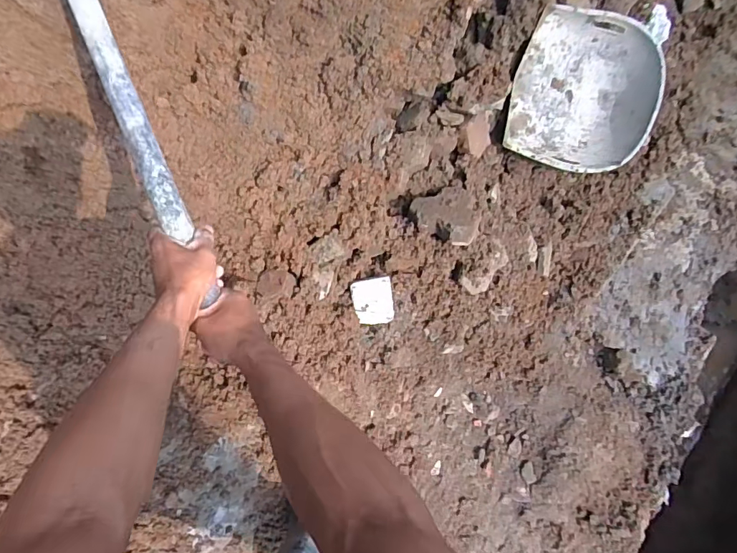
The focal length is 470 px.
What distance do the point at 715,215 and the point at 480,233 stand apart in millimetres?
977

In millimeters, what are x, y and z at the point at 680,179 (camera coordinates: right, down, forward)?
(1038, -322, 1639)

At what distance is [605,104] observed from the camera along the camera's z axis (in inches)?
52.25

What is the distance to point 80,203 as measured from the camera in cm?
98.4

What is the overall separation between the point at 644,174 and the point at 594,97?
300 mm

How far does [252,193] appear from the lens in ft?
3.340

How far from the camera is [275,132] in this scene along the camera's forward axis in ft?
3.272

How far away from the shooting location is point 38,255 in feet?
3.241

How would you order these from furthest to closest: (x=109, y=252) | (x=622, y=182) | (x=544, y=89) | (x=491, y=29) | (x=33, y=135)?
(x=622, y=182), (x=544, y=89), (x=491, y=29), (x=109, y=252), (x=33, y=135)

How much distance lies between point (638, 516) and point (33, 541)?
1571 mm

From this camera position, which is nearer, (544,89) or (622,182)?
(544,89)

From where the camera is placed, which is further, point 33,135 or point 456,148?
point 456,148

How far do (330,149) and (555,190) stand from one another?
2.260ft

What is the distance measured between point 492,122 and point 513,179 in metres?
0.166

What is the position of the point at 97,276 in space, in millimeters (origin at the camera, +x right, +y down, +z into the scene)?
(-617, 1, 1049)

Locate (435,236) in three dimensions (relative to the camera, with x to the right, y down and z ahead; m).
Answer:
(0.157, -0.094, 1.142)

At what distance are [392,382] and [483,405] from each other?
0.337m

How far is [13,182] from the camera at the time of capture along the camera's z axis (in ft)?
2.987

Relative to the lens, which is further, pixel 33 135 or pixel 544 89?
pixel 544 89

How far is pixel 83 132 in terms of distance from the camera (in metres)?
0.875

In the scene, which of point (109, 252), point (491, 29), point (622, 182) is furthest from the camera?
point (622, 182)

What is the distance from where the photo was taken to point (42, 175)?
92.8 cm

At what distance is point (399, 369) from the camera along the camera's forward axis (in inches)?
46.28
